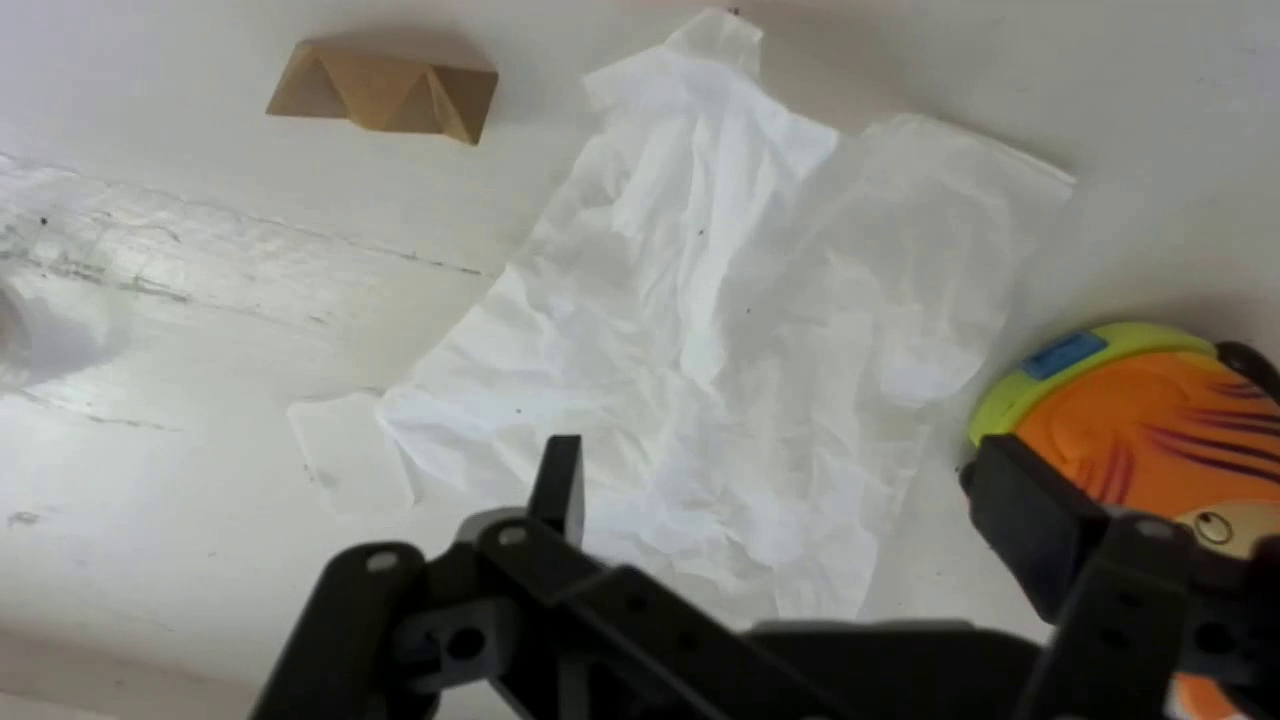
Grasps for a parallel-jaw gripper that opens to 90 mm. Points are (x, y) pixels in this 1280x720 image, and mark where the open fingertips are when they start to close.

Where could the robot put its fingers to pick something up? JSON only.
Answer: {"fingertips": [[389, 15], [389, 162]]}

